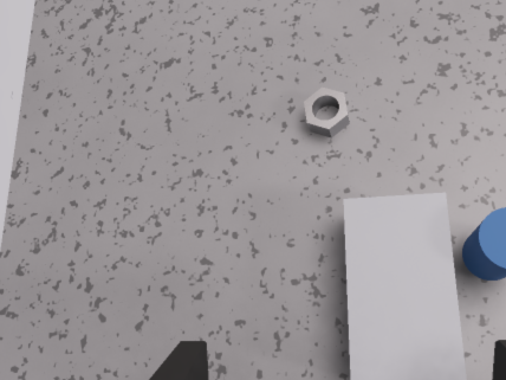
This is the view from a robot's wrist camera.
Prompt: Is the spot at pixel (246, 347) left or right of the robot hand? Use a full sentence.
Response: Relative to the gripper, the spot at pixel (246, 347) is on the left.

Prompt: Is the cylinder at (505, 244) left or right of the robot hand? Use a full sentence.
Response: Relative to the gripper, the cylinder at (505, 244) is on the right.

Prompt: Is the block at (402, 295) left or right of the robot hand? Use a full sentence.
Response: Relative to the gripper, the block at (402, 295) is on the right.

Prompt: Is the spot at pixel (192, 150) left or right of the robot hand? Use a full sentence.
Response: Relative to the gripper, the spot at pixel (192, 150) is on the left.

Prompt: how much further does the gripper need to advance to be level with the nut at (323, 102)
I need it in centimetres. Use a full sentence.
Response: Looking down the gripper's axis, the fingertips are behind the nut at (323, 102) by 10.9 centimetres.

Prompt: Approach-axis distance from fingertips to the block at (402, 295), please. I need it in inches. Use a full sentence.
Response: The approach depth from the fingertips to the block at (402, 295) is about 1.6 inches.

